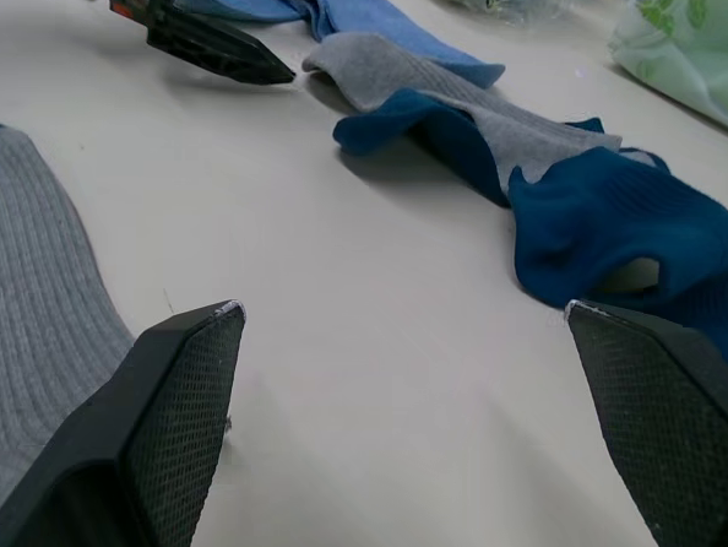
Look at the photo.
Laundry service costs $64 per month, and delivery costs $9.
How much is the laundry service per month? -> The laundry service costs $64 per month.
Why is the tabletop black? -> The tabletop isn't black; it is white or off-white.
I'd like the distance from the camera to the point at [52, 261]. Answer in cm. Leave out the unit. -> 15.7
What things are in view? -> Grey and blue socks, black gripper fingers, a black tool, plastic packaging, a white table
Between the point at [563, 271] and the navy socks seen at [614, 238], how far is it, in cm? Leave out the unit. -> 2.5
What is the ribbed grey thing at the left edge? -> It looks like a grey sock.
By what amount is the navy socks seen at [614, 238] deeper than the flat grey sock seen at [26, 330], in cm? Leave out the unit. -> 5.5
